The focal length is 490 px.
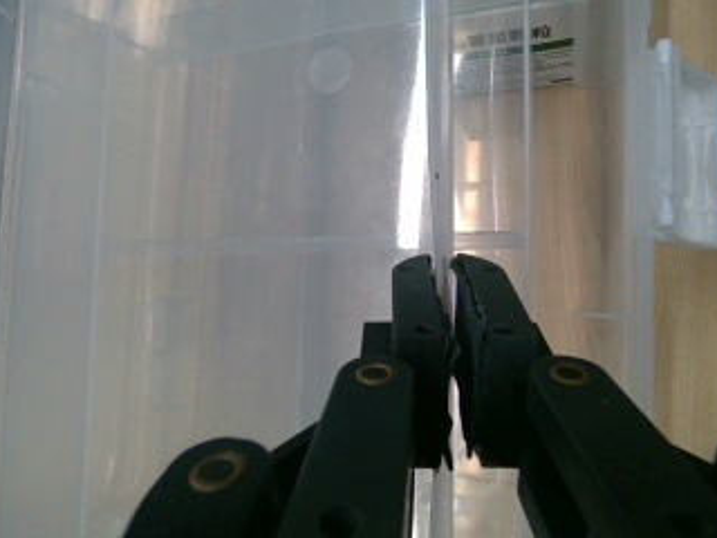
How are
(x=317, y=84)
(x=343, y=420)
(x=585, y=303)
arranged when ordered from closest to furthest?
(x=343, y=420)
(x=317, y=84)
(x=585, y=303)

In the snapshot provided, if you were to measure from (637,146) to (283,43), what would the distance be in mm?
157

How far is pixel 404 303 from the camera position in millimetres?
94

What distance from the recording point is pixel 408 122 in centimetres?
19.7

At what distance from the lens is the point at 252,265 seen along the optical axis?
0.227 m

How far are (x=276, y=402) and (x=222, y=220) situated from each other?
0.088m

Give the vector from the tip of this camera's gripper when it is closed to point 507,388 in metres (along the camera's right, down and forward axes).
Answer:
(0.006, 0.018, -0.032)

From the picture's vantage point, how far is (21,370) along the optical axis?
0.909 feet

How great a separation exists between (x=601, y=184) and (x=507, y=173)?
0.049 metres

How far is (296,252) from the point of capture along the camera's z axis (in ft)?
0.714

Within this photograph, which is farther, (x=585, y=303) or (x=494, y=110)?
(x=494, y=110)

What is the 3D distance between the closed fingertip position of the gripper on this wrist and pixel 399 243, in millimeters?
88

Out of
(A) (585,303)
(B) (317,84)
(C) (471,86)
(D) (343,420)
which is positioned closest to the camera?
(D) (343,420)

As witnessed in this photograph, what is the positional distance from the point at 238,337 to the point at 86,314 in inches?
3.73

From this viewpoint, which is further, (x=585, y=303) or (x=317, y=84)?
(x=585, y=303)

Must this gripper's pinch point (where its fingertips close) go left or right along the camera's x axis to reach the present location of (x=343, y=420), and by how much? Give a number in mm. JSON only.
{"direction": "left", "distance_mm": 20}

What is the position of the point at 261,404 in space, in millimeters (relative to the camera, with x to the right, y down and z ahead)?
(-43, 61, 223)

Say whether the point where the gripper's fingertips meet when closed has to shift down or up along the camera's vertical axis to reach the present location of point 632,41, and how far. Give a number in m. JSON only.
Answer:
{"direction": "up", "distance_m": 0.078}

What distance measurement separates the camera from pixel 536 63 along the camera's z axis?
0.764 feet

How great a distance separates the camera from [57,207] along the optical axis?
10.75 inches

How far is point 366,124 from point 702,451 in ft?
0.718

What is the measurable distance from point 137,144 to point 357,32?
130 mm

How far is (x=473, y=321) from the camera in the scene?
0.088 m

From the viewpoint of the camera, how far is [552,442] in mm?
62

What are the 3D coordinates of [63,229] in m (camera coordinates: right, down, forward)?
(-0.157, -0.021, 0.271)

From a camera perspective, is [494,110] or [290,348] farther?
[494,110]

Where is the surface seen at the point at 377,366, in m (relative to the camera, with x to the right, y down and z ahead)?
(0.003, 0.015, 0.076)
